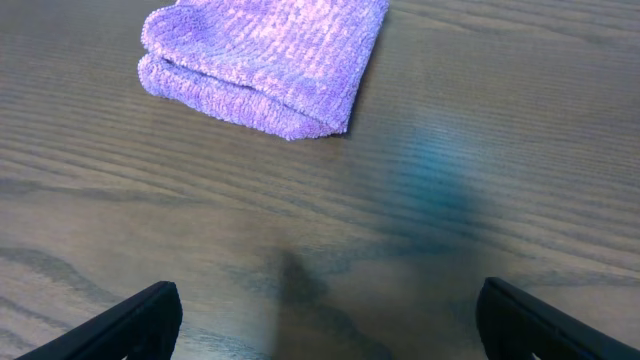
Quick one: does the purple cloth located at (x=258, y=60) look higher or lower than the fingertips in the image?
Higher.
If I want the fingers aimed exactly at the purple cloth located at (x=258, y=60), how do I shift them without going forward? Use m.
Left 0.042 metres, then up 0.049 metres.
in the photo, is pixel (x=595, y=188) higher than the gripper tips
Yes.
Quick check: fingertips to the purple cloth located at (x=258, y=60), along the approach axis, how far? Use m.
0.157 metres.
